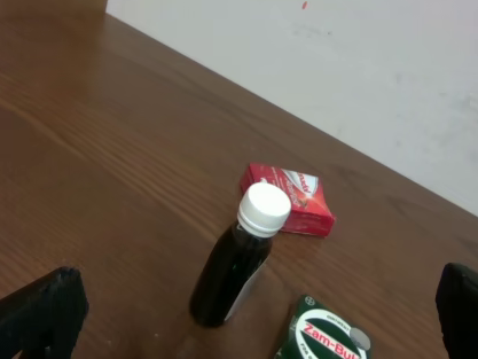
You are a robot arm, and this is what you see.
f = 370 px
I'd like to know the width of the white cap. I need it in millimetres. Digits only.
29
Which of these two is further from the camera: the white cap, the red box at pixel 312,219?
red box
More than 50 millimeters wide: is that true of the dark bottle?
no
